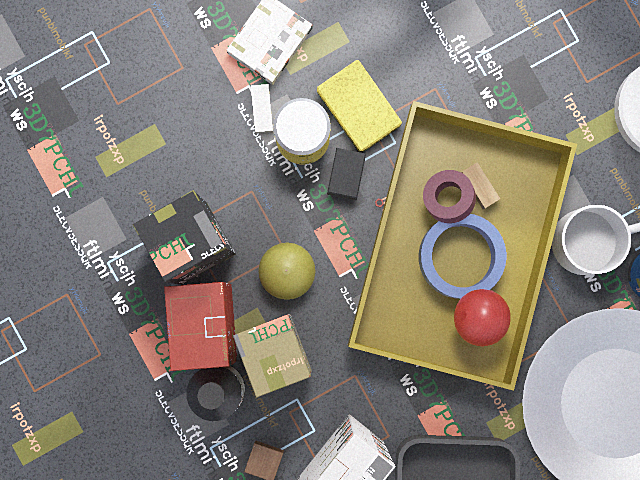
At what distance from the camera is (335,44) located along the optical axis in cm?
185.3

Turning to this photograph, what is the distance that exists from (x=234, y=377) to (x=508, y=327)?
324 mm

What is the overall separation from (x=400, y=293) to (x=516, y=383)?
7.06 inches

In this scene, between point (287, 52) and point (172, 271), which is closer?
point (172, 271)

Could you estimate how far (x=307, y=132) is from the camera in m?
1.726

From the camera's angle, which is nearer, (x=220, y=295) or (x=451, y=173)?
(x=220, y=295)

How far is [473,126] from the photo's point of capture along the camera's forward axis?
181.5 centimetres

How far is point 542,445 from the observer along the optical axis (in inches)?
71.42

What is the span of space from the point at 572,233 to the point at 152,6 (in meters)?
0.587

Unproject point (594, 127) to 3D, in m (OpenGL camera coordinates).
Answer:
(0.338, 0.138, -1.849)

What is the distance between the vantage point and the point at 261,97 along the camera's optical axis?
183.4 centimetres

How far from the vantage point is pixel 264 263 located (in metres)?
1.790

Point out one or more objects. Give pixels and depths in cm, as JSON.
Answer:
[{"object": "box", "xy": [273, 355], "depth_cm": 164.6}]

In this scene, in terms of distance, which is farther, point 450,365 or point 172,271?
point 450,365

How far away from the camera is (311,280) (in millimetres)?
1796

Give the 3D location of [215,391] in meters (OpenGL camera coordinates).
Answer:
(-0.117, -0.170, -1.689)

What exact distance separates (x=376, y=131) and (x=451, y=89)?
0.370 feet

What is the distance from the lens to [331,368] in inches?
72.27
